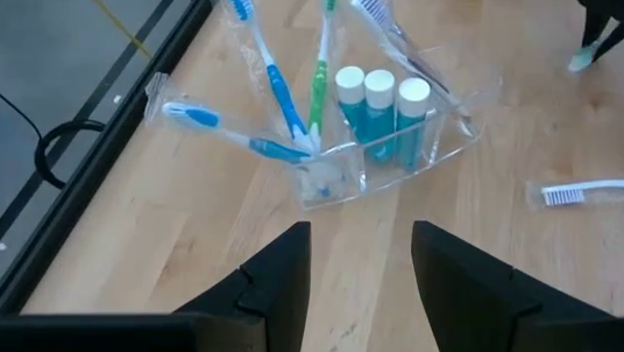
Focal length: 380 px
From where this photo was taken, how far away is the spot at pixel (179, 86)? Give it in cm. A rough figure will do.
Somewhere near 45cm.
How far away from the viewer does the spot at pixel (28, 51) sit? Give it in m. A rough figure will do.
It's roughly 1.96m from the lens.
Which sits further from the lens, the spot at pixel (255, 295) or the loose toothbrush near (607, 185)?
The more distant is the loose toothbrush near (607, 185).
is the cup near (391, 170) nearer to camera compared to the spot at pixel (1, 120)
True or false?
true
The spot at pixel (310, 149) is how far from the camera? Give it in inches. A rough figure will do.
It's roughly 12in from the lens.
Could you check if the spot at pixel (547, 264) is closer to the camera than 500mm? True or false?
true
